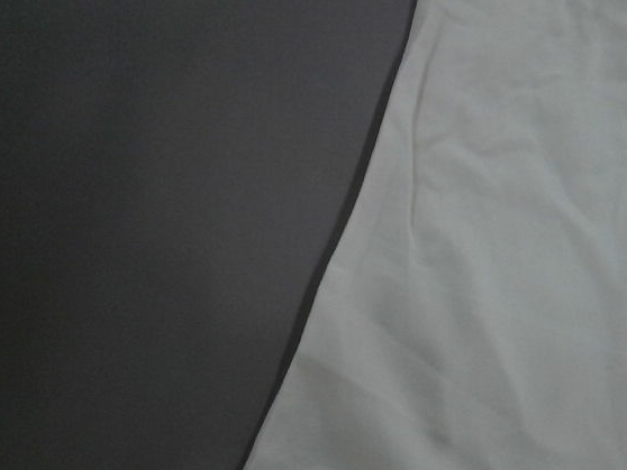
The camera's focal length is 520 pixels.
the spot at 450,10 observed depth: 21 cm
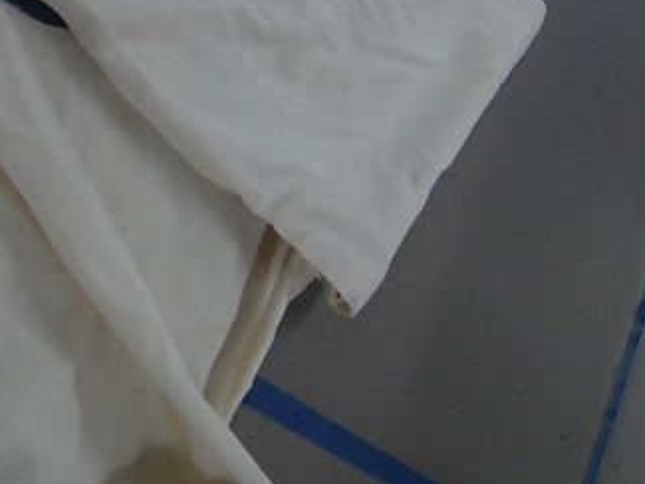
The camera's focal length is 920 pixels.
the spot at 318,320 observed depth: 31 cm
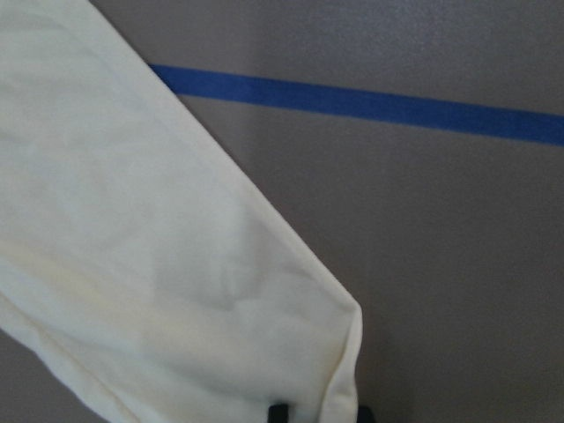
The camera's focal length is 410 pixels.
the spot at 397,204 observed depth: 15 cm
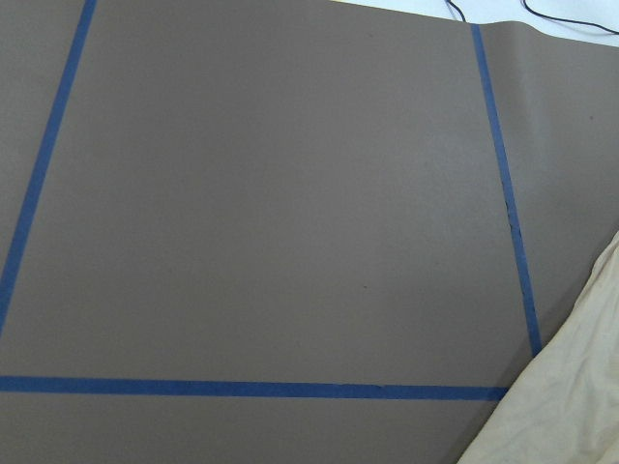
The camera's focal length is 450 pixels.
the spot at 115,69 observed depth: 40 cm
